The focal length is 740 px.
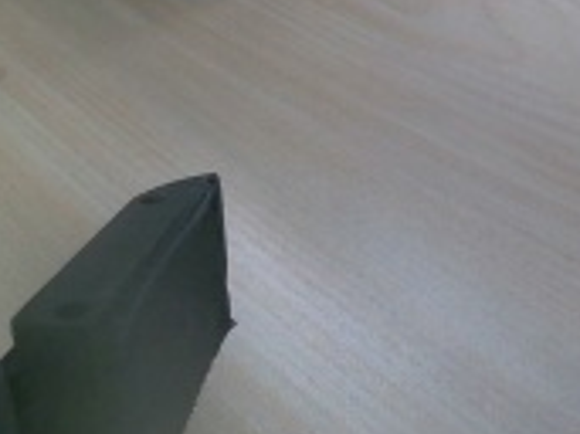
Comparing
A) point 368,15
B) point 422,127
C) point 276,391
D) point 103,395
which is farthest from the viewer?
point 368,15

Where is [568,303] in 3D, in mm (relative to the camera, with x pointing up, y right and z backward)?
(-17, 53, -136)

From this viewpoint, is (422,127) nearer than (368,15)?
Yes

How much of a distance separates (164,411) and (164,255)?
1.6 centimetres

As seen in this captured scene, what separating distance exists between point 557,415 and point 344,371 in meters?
0.04

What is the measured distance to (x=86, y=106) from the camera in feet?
0.64

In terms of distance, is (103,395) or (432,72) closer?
(103,395)

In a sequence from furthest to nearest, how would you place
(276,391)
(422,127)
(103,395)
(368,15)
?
(368,15) → (422,127) → (276,391) → (103,395)

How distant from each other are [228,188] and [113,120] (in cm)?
3.9

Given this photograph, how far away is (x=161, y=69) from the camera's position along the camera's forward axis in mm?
197

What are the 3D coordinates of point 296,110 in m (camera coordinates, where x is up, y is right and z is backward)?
(0.026, 0.002, -0.179)

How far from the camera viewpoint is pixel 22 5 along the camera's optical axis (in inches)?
8.81

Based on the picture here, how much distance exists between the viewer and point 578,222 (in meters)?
0.14

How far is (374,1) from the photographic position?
195 millimetres

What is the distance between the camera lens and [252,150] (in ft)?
0.57

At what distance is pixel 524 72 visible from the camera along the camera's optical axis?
6.70 inches

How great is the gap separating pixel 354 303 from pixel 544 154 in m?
0.05

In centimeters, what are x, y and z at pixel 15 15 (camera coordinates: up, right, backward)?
(5.8, -7.7, -22.1)

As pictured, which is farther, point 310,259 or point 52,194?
point 52,194

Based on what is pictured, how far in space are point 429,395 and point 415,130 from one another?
63mm

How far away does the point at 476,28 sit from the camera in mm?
182

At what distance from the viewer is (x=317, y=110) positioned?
17.7 cm

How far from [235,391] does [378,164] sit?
57 mm
